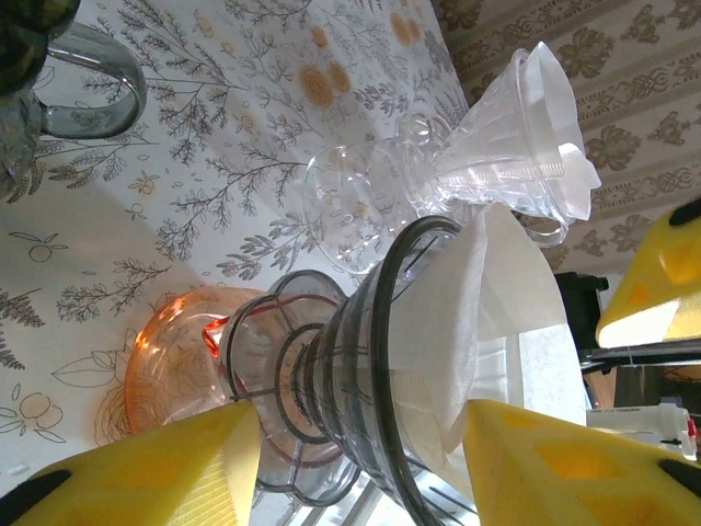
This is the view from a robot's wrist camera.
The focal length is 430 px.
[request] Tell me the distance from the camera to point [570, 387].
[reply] Roughly 16.7 cm.
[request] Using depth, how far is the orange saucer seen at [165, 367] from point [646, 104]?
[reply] Roughly 67.6 cm.
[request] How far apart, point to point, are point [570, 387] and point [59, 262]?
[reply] Roughly 23.1 cm.
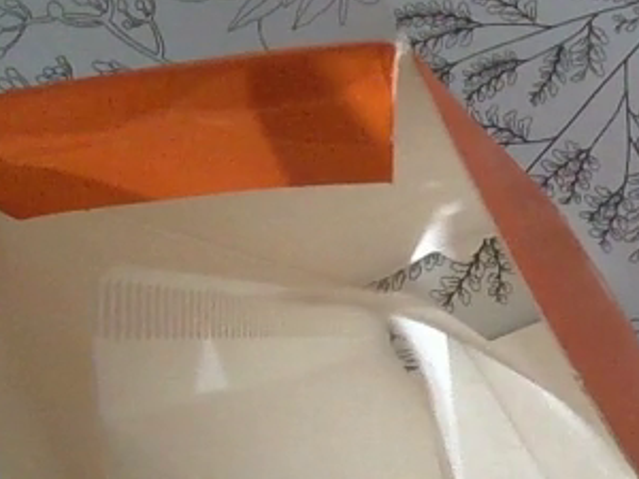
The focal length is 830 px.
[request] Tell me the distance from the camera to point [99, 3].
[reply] Roughly 23.9 cm.
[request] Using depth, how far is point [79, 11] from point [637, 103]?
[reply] Roughly 15.1 cm.
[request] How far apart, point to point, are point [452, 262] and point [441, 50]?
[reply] Roughly 5.7 cm.
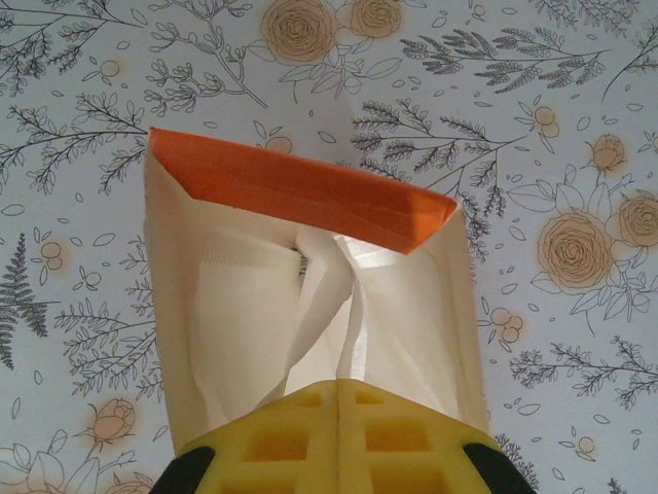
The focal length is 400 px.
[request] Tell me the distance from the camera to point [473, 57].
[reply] Roughly 21.2 cm.
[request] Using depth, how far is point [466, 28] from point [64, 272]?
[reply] Roughly 23.8 cm.
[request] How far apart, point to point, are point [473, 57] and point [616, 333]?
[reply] Roughly 15.9 cm.
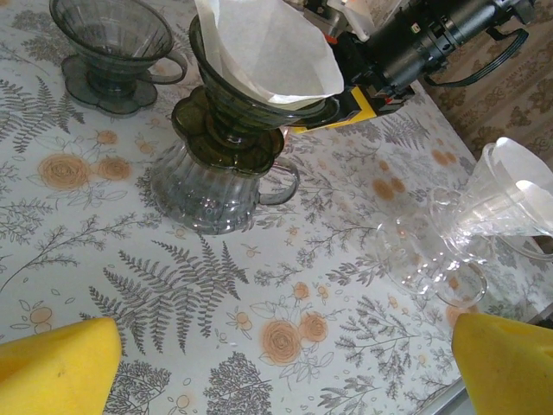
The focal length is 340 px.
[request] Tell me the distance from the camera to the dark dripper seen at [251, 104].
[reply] Roughly 20.2 cm.
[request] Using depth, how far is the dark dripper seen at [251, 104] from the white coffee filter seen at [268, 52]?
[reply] Roughly 8.7 cm.
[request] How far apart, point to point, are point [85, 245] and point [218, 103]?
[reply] Roughly 16.7 cm.
